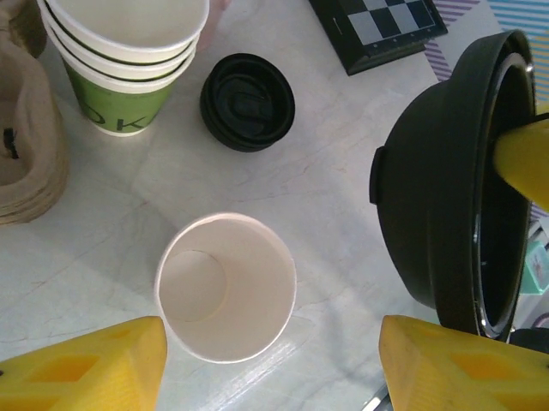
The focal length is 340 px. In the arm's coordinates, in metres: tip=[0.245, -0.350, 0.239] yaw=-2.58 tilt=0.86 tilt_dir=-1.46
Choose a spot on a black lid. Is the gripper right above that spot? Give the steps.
Black lid: pixel (246, 98)
Spot straight below the gripper: (153, 317)
Offset right in the image ≈ 0.064 m
Offset up in the image ≈ 0.205 m
Image right, in the arm's axes = (cos(yaw), sin(yaw)) = (cos(-2.58), sin(-2.58)) = (-0.846, -0.533)
Image up, in the arm's axes = (-sin(yaw), cos(yaw)) = (0.533, -0.846)
Move = offset right × image right + offset up × image up = 0.064 × (-0.846, -0.533) + 0.205 × (0.533, -0.846) = (0.055, -0.208) m
New position = tip + move = (0.245, -0.350) + (0.055, -0.208) = (0.300, -0.558) m
Length of the move = √(0.055² + (-0.208)²) = 0.215 m
Lined up (within 0.02 m)? 0.215 ≥ 0.02, so no
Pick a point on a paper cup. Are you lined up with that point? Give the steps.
Paper cup: pixel (226, 286)
Spot straight below the gripper: (153, 317)
Offset right in the image ≈ 0.061 m
Offset up in the image ≈ 0.026 m
Image right, in the arm's axes = (cos(yaw), sin(yaw)) = (cos(-2.58), sin(-2.58)) = (-0.846, -0.533)
Image up, in the arm's axes = (-sin(yaw), cos(yaw)) = (0.533, -0.846)
Move = offset right × image right + offset up × image up = 0.061 × (-0.846, -0.533) + 0.026 × (0.533, -0.846) = (-0.038, -0.055) m
New position = tip + move = (0.245, -0.350) + (-0.038, -0.055) = (0.207, -0.405) m
Length of the move = √((-0.038)² + (-0.055)²) = 0.067 m
Lined up (within 0.02 m)? 0.067 ≥ 0.02, so no
